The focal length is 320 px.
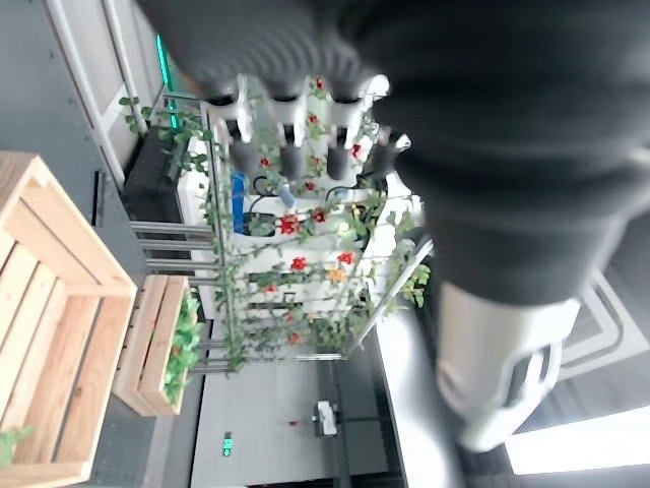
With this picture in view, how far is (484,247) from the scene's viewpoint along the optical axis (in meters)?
0.07

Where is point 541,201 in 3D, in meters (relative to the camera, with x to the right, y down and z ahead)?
(0.040, -0.011, 0.061)

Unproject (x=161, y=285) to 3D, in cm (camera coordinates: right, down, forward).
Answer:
(-60.2, 8.1, 112.9)

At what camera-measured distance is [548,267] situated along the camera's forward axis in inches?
2.72

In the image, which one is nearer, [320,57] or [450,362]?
[320,57]

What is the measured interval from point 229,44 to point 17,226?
530 millimetres

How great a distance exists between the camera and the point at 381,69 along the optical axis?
0.07 meters

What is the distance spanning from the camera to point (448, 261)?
0.266ft

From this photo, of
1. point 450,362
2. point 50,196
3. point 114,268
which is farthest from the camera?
point 114,268

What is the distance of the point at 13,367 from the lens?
465 millimetres

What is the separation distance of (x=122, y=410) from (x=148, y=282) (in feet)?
1.34

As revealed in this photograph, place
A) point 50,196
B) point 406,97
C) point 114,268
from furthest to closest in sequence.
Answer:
1. point 114,268
2. point 50,196
3. point 406,97

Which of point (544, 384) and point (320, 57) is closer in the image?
point (320, 57)

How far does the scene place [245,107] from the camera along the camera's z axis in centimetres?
11.7

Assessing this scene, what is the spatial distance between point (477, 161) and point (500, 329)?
0.04 m

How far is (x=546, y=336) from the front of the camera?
0.269 ft

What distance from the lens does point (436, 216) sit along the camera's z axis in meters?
0.08

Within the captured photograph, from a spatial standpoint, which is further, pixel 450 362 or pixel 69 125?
pixel 69 125

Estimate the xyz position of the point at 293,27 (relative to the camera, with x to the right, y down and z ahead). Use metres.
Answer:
(-0.009, -0.052, 0.071)

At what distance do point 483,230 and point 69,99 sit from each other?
0.83m

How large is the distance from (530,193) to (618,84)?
2.0 cm

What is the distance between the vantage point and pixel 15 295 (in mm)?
463

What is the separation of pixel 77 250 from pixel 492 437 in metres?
0.59
